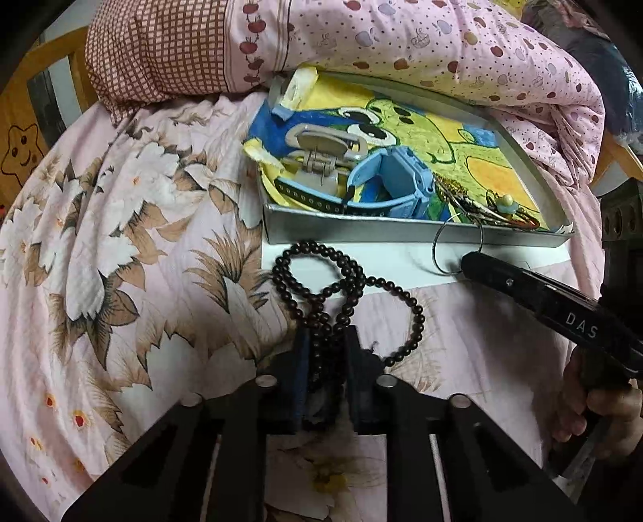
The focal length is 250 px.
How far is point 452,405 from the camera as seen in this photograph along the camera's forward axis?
2.42 inches

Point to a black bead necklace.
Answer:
(342, 281)

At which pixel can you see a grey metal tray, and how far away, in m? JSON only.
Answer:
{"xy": [361, 231], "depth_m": 0.147}

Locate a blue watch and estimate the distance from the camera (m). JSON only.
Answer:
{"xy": [394, 180], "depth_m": 0.169}

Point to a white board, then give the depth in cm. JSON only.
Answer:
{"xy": [382, 264], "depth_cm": 15.5}

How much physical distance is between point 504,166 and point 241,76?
366 mm

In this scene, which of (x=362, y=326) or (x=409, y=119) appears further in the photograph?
(x=409, y=119)

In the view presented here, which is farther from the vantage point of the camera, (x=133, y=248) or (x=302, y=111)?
(x=302, y=111)

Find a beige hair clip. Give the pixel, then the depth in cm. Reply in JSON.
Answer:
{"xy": [321, 152], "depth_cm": 15.6}

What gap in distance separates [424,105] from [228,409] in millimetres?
397

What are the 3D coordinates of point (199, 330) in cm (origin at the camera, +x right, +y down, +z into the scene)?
(-6.5, 3.1, 11.5)

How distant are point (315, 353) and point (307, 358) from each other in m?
0.025

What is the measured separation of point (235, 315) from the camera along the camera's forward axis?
0.124m

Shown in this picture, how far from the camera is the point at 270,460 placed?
0.092m

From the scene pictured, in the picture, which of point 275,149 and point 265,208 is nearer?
point 265,208

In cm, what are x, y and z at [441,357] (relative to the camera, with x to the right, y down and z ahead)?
(7.0, 5.1, 12.8)

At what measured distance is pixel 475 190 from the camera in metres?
0.212

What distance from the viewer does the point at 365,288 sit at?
0.144 m

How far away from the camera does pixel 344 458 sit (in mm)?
96

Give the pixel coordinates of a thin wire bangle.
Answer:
(434,245)

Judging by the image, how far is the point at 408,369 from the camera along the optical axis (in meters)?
0.123

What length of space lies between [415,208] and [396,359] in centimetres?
9.8

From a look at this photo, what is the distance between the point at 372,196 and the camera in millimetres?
182
